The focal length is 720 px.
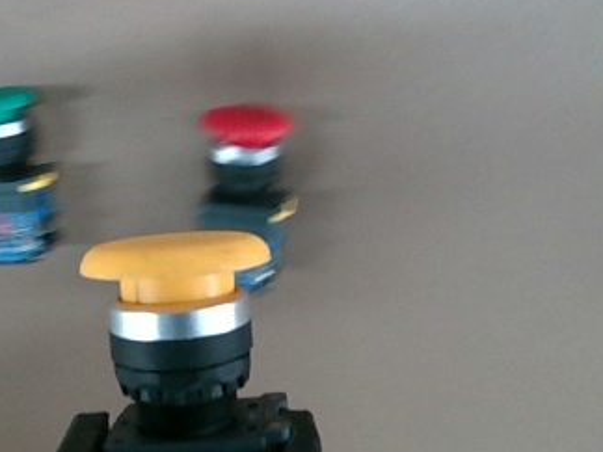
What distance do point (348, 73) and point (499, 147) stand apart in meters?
0.07

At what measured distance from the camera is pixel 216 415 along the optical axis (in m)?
0.15

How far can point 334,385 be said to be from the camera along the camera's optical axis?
36.6 centimetres

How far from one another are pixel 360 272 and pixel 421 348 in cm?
4.9

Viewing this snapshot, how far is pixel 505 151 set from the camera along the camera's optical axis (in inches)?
12.75

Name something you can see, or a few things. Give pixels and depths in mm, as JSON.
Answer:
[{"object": "yellow button", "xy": [174, 263], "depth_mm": 145}]

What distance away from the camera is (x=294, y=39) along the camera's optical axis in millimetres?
313

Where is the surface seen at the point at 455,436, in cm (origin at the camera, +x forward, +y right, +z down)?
(37.1, 7.5, 10.4)

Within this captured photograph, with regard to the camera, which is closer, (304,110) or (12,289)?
(304,110)

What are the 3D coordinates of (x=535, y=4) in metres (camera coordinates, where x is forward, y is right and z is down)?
(0.304, 0.097, -0.093)

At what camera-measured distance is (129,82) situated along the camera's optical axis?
32.2cm

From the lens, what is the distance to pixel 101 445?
14.8cm

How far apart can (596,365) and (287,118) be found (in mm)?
187

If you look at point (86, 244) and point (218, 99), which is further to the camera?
point (86, 244)

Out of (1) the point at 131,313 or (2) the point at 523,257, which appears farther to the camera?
(2) the point at 523,257

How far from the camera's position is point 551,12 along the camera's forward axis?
30.4 cm

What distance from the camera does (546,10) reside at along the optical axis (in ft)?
1.00

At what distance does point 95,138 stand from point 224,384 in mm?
215
